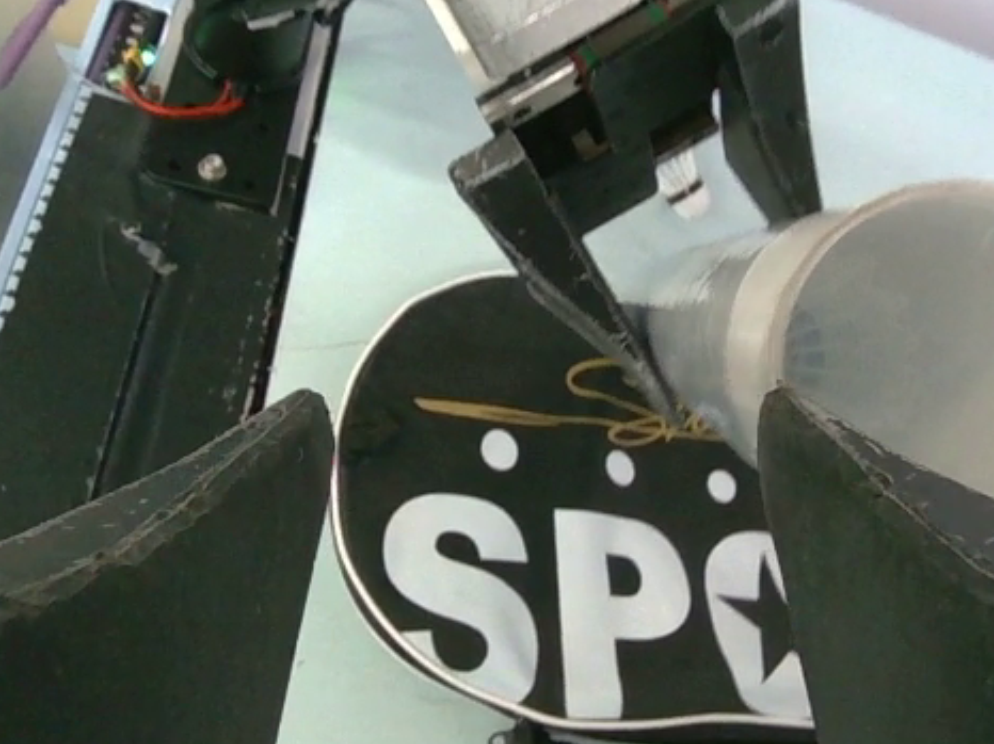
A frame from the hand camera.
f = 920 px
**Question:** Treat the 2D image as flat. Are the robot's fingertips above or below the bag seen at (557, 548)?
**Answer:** Above

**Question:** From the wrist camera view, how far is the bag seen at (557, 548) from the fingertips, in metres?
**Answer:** About 0.334 m

